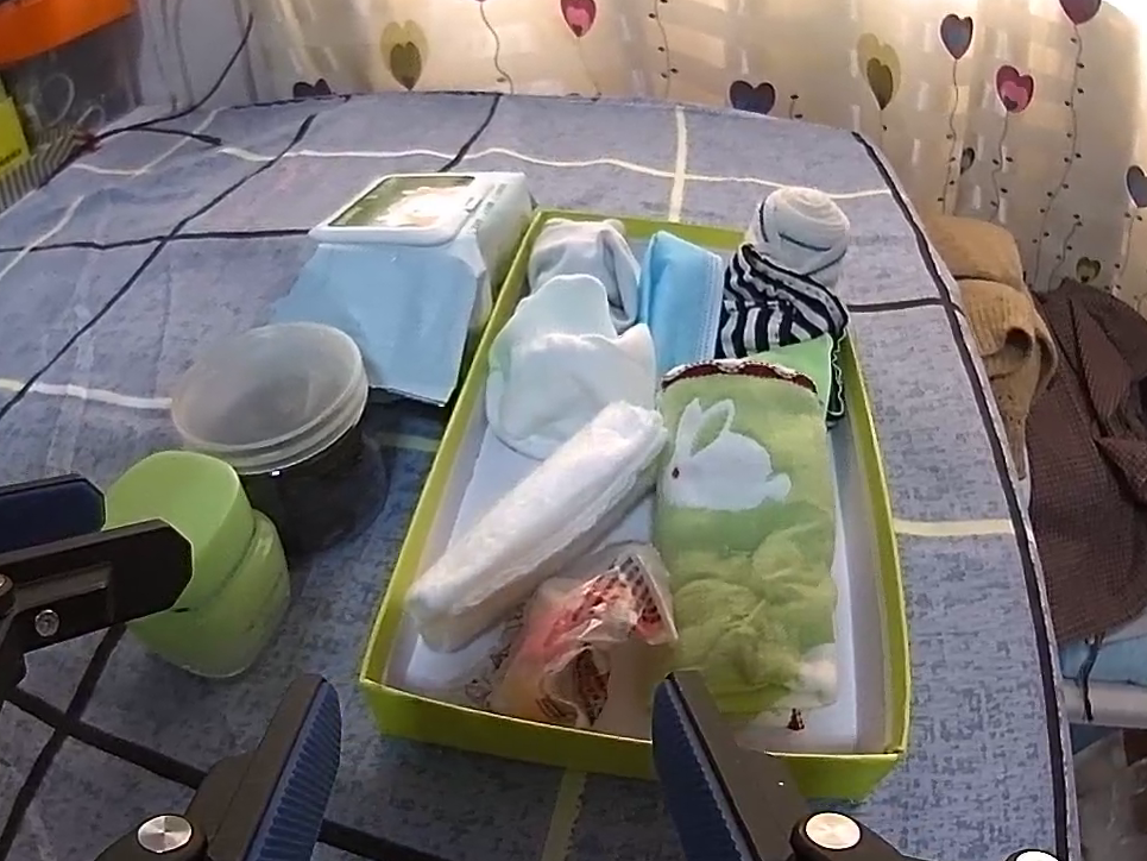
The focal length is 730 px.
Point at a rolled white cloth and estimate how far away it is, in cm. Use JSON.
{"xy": [542, 513], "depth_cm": 21.1}
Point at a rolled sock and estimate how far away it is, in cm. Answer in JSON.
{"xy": [801, 221], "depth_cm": 27.3}
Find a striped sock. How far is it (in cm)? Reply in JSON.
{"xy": [774, 300], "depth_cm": 28.6}
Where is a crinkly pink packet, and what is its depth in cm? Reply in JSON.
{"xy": [588, 630], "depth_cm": 18.6}
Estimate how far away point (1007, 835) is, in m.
0.165
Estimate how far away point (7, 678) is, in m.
0.095
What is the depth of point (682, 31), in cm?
59.9
